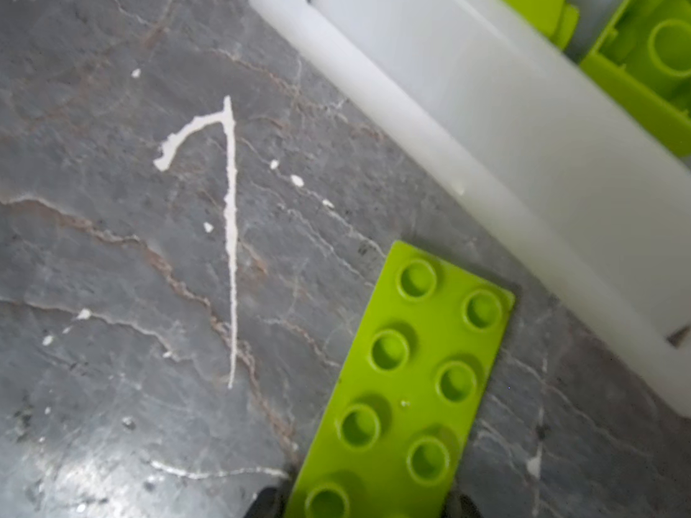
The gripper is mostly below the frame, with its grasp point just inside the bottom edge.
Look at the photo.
**Question:** How far must I translate sideways so my jaws align with the white container near [493, 116]? I need it in inches.
**Answer:** Best guess: 0.9 inches to the right.

**Question:** By how much should the gripper move forward to bring its tips level with the white container near [493, 116]? I need it in inches.
**Answer:** The white container near [493, 116]: 0.6 inches.

**Question:** How far up or down in the gripper frame must the TCP shift to be aligned with the white container near [493, 116]? I need it in inches.
**Answer:** Approximately 3.0 inches up.

